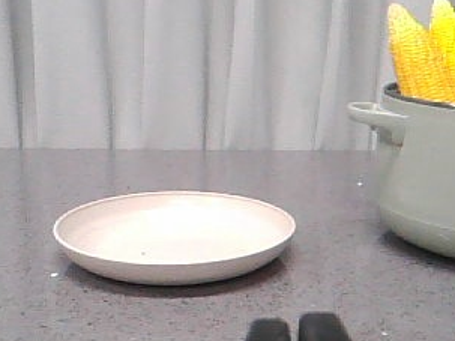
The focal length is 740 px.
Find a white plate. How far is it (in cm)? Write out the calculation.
Location: (173, 236)
Edges: (56, 238), (289, 238)
Size in the image = 289 - 56 = 233 px
Actual size: about 18.7 cm
Depth = focal length * actual size / size in the image = 740 * 18.7 / 233 = 59.4 cm
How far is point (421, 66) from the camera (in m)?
0.666
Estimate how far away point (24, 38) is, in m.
0.996
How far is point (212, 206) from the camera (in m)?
0.699
